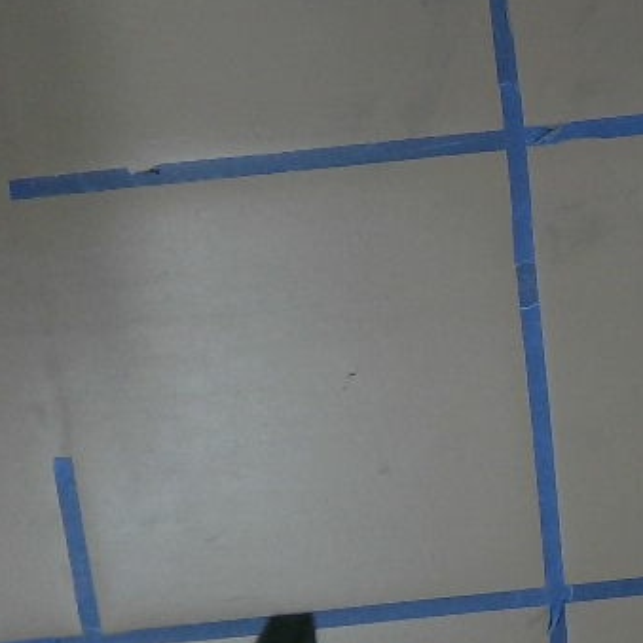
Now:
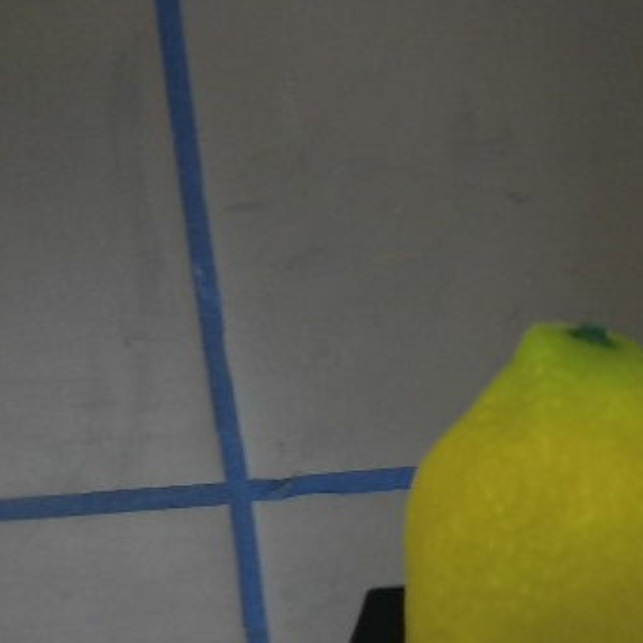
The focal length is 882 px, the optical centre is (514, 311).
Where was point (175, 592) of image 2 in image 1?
[457, 231]
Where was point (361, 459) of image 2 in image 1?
[621, 106]
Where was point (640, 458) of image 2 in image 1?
out of view
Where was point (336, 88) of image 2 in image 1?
out of view
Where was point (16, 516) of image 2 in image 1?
[321, 164]
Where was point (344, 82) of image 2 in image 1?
out of view
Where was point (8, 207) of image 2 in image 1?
out of view
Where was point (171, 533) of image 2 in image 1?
[456, 177]
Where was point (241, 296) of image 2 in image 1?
out of view
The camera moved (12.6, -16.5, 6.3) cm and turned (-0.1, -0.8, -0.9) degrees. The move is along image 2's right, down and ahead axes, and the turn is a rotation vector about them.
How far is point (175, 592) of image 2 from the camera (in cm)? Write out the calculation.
Match in image 1: (457, 231)
Lens distortion: small
Corrected for the turn = (457, 231) rotated by (0.1, 0.8, 0.9) degrees = (471, 229)
Shift in y = 229 − 592 = -363 px
Pixels from centre = 229 − 311 = -82 px
Depth = (focal length × move down − pixels from centre × move ahead) ÷ shift = (882 × (-16.5) − (-82) × 6.3) ÷ (-363) = (-14553 − (-516.6)) ÷ (-363) = -14036.4 ÷ (-363) = 38.7 cm
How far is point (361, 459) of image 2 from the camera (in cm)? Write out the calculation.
Match in image 1: (621, 106)
Lens distortion: small
Corrected for the turn = (621, 106) rotated by (0.1, 0.8, 0.9) degrees = (637, 106)
Shift in y = 106 − 459 = -353 px
Pixels from centre = 106 − 311 = -205 px
Depth = (focal length × move down − pixels from centre × move ahead) ÷ shift = (882 × (-16.5) − (-205) × 6.3) ÷ (-353) = (-14553 − (-1291.5)) ÷ (-353) = -13261.5 ÷ (-353) = 37.6 cm
